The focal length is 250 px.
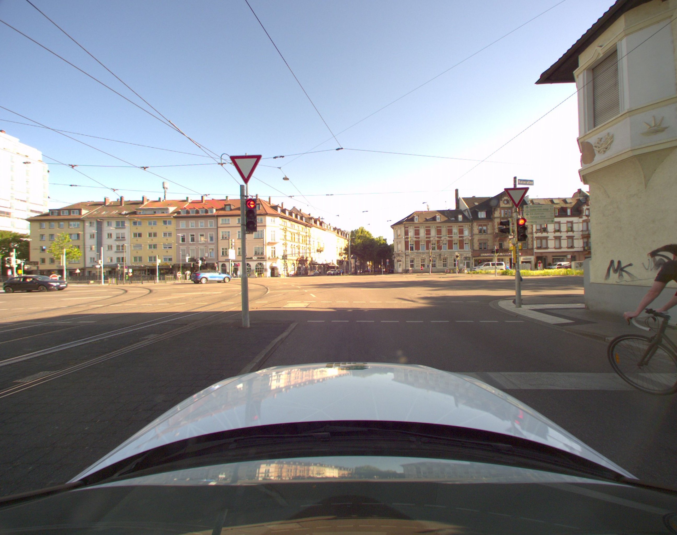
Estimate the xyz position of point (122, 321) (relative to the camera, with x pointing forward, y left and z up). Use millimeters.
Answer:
(7304, 6356, -1579)

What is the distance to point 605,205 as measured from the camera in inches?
279

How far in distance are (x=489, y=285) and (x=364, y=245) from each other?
170ft

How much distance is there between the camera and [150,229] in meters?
58.5

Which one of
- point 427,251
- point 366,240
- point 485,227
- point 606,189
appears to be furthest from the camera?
point 366,240

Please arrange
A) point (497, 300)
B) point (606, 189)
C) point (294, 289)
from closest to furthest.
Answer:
1. point (606, 189)
2. point (497, 300)
3. point (294, 289)

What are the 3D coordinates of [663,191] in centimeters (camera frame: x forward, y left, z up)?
(578, -731, 167)

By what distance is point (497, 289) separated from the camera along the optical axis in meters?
15.3

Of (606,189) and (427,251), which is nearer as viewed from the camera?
(606,189)

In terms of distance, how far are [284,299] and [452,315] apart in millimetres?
7226

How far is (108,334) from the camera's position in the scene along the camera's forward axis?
5797 millimetres

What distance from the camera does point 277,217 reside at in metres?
59.4

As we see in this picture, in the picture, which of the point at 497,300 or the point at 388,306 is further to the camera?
the point at 497,300

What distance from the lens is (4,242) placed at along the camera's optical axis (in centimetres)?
6511

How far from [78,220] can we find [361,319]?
80916 millimetres

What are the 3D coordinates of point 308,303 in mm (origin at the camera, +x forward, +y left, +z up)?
(10134, 1409, -1485)

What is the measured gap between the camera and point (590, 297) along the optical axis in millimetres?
7541

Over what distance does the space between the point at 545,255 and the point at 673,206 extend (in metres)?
63.9

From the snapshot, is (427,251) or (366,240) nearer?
(427,251)

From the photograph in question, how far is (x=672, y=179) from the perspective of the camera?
562 cm

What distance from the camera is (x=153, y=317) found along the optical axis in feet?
25.5

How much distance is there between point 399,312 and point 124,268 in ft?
225

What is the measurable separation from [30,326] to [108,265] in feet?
220
